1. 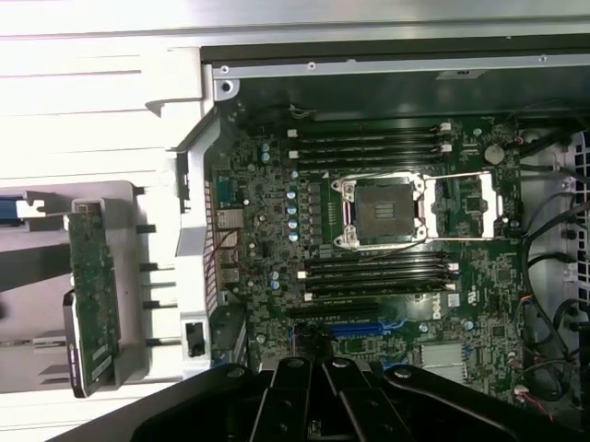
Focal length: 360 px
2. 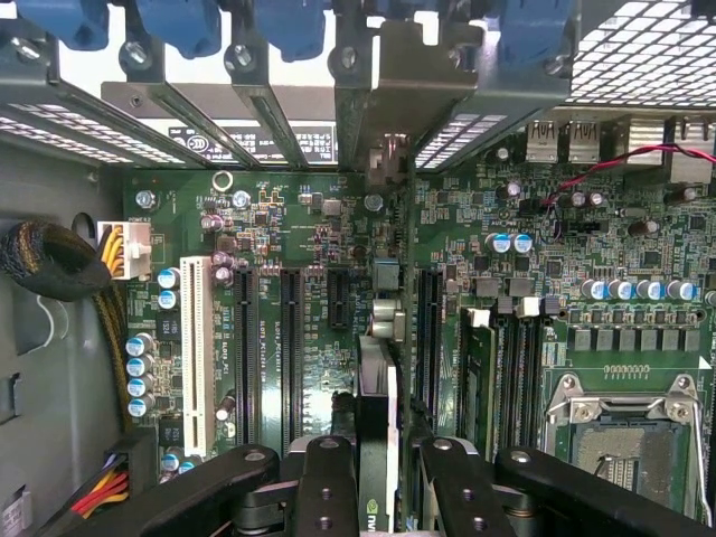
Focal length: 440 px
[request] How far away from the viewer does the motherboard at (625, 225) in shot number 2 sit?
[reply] 20.1 cm
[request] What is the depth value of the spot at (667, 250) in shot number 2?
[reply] 20.2 cm
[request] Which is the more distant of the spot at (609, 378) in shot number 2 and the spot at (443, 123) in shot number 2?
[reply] the spot at (609, 378) in shot number 2
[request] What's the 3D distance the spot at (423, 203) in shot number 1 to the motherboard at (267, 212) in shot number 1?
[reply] 15.3 cm
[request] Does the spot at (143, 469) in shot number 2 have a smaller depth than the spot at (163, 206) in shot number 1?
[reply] yep
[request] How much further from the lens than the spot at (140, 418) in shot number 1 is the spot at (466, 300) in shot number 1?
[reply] 28.9 cm
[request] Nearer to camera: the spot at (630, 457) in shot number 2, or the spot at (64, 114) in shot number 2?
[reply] the spot at (64, 114) in shot number 2
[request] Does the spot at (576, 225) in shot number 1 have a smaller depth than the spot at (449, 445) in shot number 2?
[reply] nope
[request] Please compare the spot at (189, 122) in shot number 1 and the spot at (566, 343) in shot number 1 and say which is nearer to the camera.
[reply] the spot at (189, 122) in shot number 1
